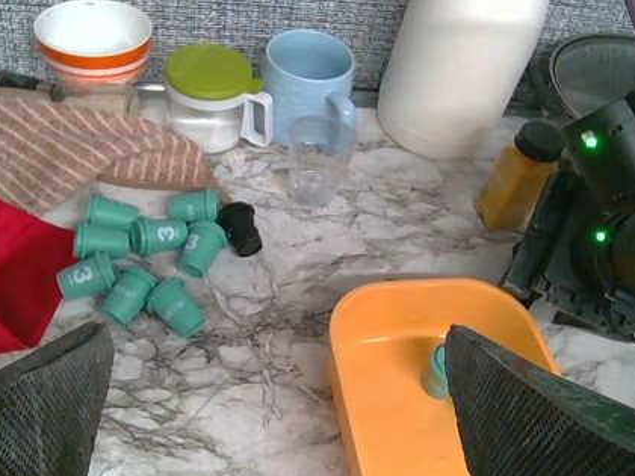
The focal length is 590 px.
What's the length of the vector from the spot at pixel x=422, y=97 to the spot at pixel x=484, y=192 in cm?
Around 11.6 cm.
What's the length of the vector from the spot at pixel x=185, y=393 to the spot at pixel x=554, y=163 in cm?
Around 38.0 cm.
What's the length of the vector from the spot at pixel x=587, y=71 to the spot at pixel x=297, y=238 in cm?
Around 43.6 cm.
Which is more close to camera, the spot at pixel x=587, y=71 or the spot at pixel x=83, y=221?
The spot at pixel x=83, y=221.
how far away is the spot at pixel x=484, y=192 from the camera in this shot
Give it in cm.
Around 60.8 cm.
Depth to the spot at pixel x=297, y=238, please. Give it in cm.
Around 55.8 cm.
